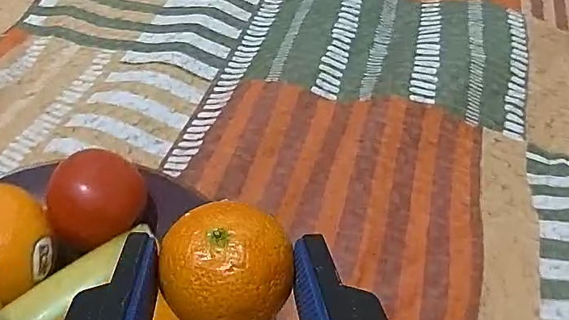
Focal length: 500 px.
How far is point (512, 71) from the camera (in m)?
0.305
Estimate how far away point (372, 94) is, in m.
0.306
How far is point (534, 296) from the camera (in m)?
0.201
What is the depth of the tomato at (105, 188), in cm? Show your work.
Actual span: about 4.8 cm
Edges: (47, 220), (139, 171)
Span in the image = sqrt((139 - 47)^2 + (220 - 171)^2) = 104 px
Depth = focal length * actual span / span in the image = 500 * 4.8 / 104 = 23.1 cm
